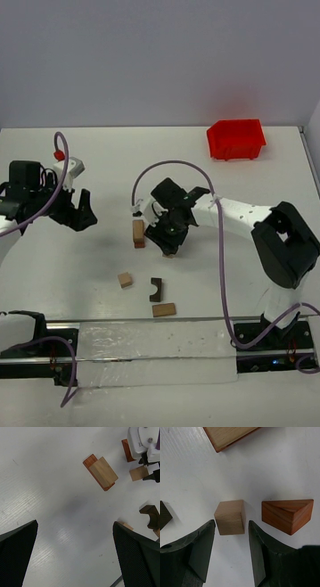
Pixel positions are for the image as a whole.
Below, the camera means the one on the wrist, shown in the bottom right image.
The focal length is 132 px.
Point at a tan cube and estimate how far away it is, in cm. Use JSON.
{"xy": [230, 514], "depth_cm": 13.6}
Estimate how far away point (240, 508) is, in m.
0.141
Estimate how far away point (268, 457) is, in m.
0.135
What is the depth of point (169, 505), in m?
0.179
